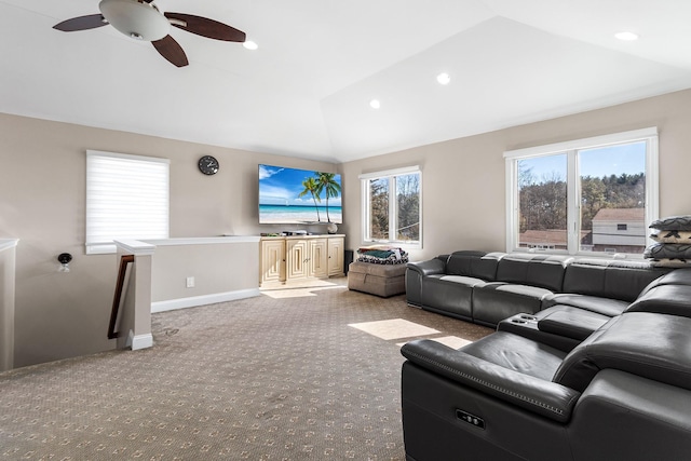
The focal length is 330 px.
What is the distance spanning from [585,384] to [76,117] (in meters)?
5.89

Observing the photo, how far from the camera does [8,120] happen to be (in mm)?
4051

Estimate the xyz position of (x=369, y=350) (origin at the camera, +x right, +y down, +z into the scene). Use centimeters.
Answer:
(23, 113, 309)

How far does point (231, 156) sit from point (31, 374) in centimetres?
421

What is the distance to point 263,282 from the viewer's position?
596 centimetres

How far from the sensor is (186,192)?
5.39 m

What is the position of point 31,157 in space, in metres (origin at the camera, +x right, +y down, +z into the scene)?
(-4.00, -0.94, 4.18)

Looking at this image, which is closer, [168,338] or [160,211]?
[168,338]

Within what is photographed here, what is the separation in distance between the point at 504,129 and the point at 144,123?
5299 mm

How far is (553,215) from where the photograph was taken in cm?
440

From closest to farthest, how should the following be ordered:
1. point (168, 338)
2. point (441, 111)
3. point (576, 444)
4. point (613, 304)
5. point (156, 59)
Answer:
1. point (576, 444)
2. point (613, 304)
3. point (168, 338)
4. point (156, 59)
5. point (441, 111)

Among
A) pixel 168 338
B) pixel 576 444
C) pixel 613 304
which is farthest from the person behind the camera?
pixel 168 338

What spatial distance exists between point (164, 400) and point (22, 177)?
3.85 m

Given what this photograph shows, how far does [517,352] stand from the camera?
1.95m

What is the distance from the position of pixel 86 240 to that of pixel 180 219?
49.0 inches

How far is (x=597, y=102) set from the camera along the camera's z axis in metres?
3.85

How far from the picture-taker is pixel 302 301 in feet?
16.2

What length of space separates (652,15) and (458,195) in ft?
10.4

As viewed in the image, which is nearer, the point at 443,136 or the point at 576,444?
the point at 576,444

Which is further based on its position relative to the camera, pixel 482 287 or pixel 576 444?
pixel 482 287

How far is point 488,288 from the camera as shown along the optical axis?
3.71 m

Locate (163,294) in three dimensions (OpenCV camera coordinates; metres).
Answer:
(-2.46, 0.86, 4.41)

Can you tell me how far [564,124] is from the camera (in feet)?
13.7
